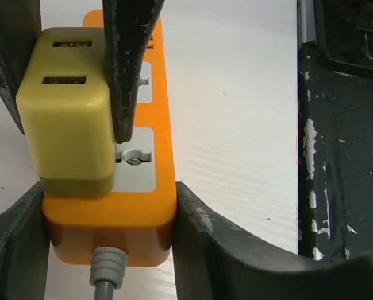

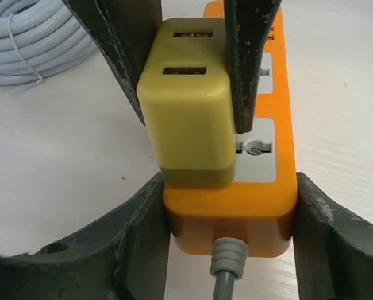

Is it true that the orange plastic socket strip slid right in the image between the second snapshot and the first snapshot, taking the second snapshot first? no
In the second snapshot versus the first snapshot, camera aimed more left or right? left
